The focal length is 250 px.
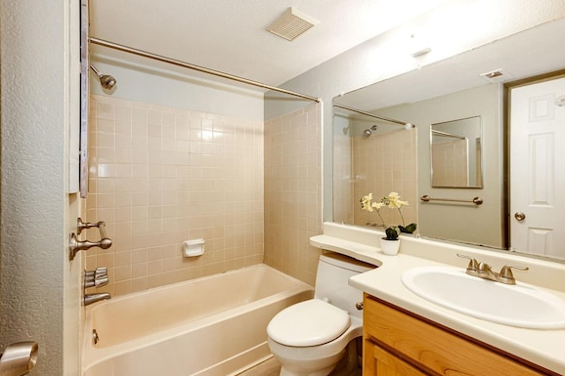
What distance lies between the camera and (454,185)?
52.2 inches

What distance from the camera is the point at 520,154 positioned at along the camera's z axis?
109 centimetres

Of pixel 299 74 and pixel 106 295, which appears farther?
pixel 299 74

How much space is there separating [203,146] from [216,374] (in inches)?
67.1

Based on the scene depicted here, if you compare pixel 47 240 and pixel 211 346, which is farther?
pixel 211 346

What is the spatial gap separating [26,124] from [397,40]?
5.67 ft

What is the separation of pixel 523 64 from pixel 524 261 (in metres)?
0.82

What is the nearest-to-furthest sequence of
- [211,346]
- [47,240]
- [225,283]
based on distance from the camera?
[47,240] → [211,346] → [225,283]

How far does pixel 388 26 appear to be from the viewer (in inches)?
58.2

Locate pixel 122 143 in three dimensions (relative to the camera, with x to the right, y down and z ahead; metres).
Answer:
(-1.22, -0.34, 1.81)

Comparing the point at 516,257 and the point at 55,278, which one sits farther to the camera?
the point at 516,257

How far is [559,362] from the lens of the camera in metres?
0.61

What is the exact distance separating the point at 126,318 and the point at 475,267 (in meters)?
2.15

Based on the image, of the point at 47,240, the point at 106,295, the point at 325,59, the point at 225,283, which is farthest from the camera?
the point at 225,283

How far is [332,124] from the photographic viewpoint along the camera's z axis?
6.20 ft

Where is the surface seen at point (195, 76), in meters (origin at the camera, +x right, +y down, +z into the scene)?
(-0.77, -0.97, 2.09)

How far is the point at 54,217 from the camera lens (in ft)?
1.42

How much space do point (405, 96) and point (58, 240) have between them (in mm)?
1680

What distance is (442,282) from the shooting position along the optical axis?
3.70ft

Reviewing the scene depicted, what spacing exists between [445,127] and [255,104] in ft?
5.59

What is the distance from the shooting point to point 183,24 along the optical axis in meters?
1.44

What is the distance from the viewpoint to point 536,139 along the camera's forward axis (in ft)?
3.45

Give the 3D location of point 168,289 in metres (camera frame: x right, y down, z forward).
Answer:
(-0.93, 0.83, 1.97)
